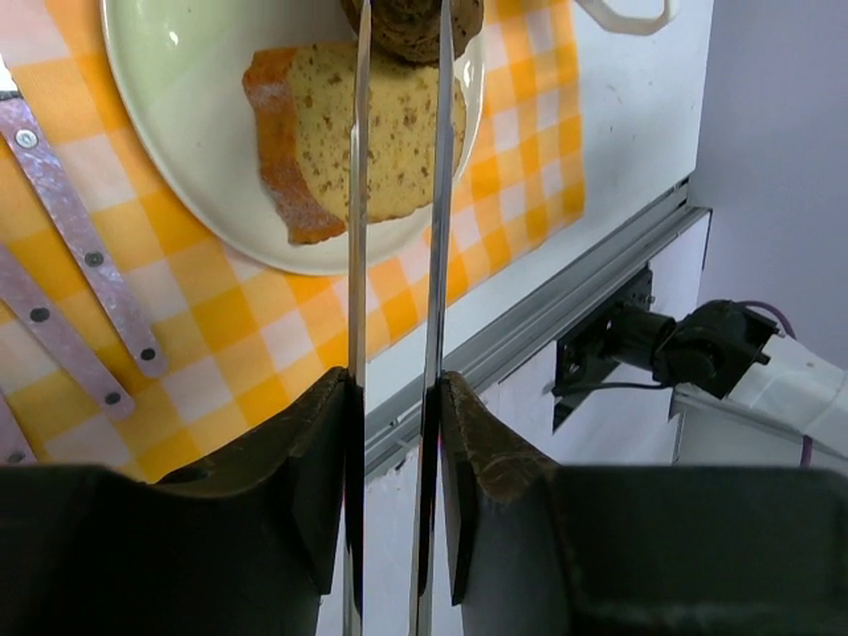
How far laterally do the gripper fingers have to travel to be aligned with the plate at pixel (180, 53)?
left 3.4 inches
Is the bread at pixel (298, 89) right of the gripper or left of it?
left
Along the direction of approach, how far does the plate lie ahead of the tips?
approx. 5.0 inches
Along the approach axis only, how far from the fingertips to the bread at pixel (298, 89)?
approx. 5.0 inches
